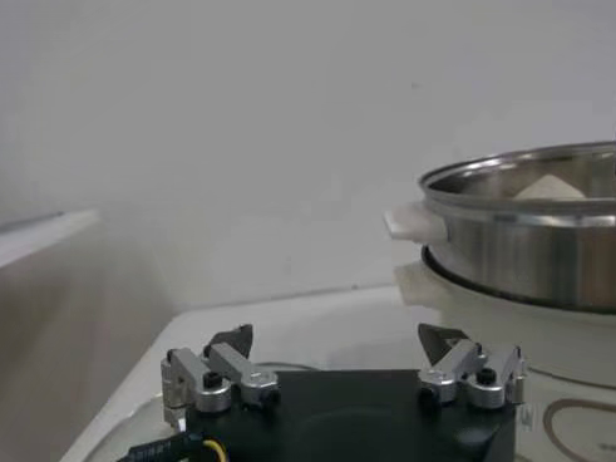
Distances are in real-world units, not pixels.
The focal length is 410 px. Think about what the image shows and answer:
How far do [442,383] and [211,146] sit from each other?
59.5cm

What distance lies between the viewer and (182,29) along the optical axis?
62.9 centimetres

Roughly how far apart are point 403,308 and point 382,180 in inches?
8.27

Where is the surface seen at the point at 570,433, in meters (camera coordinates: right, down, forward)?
(0.182, 0.140, 0.278)

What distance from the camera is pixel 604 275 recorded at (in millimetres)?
240

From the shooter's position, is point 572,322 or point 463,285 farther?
point 463,285

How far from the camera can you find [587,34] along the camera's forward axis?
2.014ft

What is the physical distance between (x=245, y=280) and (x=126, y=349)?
271 mm

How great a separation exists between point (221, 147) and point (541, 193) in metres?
0.469

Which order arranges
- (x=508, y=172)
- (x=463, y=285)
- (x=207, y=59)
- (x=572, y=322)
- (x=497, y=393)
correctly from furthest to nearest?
(x=207, y=59), (x=508, y=172), (x=463, y=285), (x=572, y=322), (x=497, y=393)

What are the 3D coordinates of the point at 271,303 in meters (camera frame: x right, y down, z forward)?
(-0.063, 0.126, 0.721)

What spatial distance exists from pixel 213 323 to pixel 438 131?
48.0 centimetres

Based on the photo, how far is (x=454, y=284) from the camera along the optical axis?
32.3 centimetres

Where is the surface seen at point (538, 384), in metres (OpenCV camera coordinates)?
(0.163, 0.109, 0.286)

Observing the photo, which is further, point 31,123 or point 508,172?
point 31,123

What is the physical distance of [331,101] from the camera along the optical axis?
65.0 cm

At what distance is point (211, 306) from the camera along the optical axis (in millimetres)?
746

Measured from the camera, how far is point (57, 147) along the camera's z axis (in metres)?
0.678

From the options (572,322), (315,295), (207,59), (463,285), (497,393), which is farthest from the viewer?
(315,295)

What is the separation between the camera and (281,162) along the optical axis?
0.677m

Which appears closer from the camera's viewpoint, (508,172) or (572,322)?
(572,322)

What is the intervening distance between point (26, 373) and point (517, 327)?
878 mm

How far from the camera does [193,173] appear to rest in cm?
68.6
